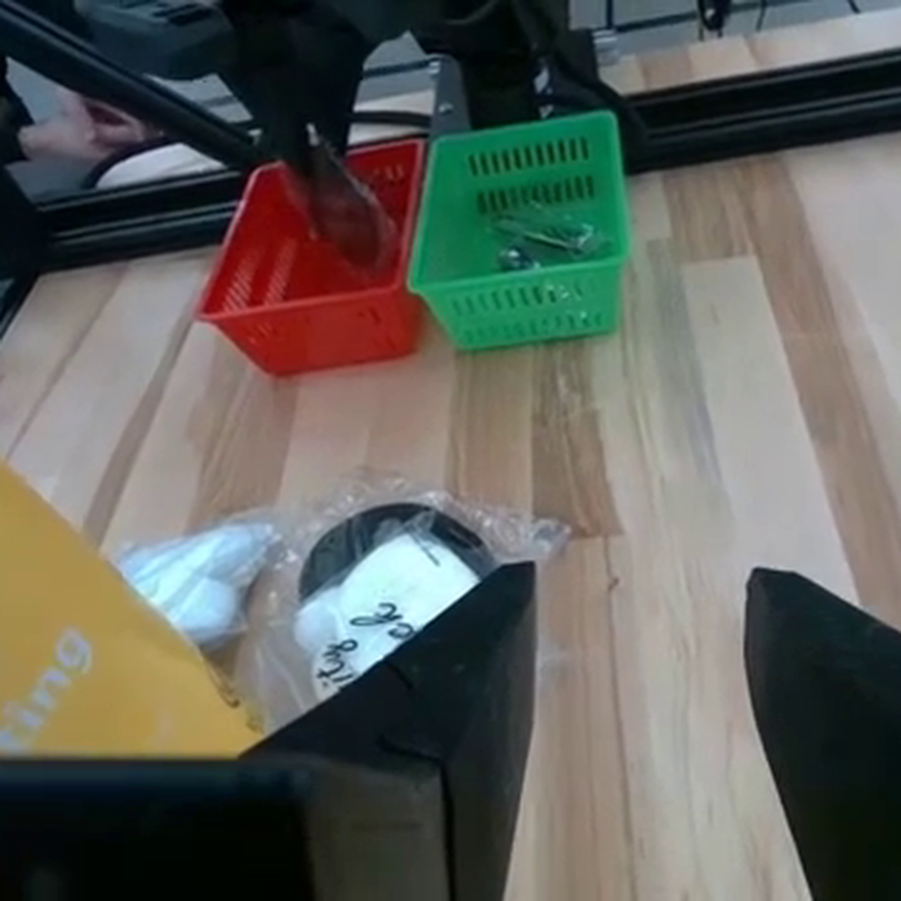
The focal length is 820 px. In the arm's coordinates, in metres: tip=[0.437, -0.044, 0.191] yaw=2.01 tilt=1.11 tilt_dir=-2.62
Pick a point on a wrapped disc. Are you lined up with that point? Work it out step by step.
Wrapped disc: pixel (376, 589)
Spot straight below the gripper: below the image
Error right in the image ≈ -0.112 m
Error up in the image ≈ 0.118 m
Image right, in the arm's axes = (cos(yaw), sin(yaw)) = (cos(2.01), sin(2.01)) = (-0.425, 0.905)
Image up, in the arm's axes = (-sin(yaw), cos(yaw)) = (-0.905, -0.425)
Move = error right × image right + error up × image up = -0.112 × (-0.425, 0.905) + 0.118 × (-0.905, -0.425) = (-0.059, -0.152) m
Target = tip + move = (0.437, -0.044) + (-0.059, -0.152) = (0.378, -0.196) m
Distance to move = √((-0.059)² + (-0.152)²) = 0.163 m
Lined up (within 0.02 m)? 0.163 ≥ 0.02, so no
